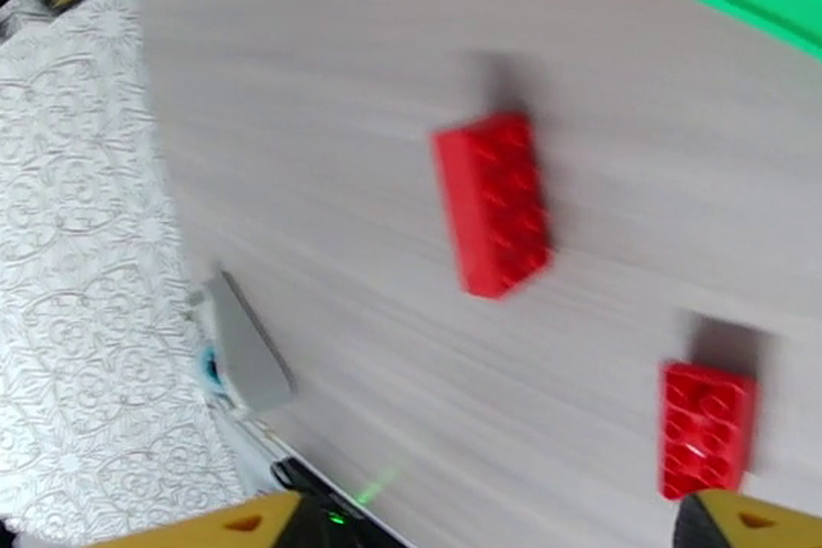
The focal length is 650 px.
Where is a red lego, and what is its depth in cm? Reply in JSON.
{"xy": [486, 158], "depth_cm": 22.3}
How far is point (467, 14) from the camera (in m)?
0.241
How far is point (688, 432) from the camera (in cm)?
21.2
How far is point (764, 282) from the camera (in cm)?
19.7
